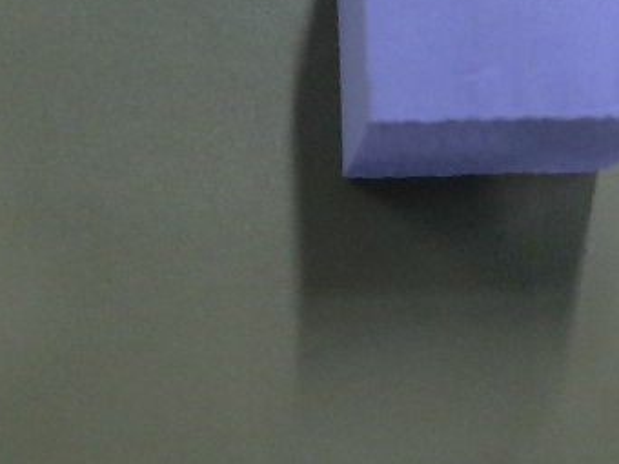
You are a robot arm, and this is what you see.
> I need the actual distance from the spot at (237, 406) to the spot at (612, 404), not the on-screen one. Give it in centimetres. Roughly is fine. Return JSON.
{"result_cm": 9}
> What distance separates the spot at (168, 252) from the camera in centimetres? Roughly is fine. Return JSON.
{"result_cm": 19}
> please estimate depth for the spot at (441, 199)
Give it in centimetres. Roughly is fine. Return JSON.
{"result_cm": 19}
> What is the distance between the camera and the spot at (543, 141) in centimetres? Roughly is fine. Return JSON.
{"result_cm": 15}
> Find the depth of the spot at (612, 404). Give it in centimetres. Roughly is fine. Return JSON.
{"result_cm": 19}
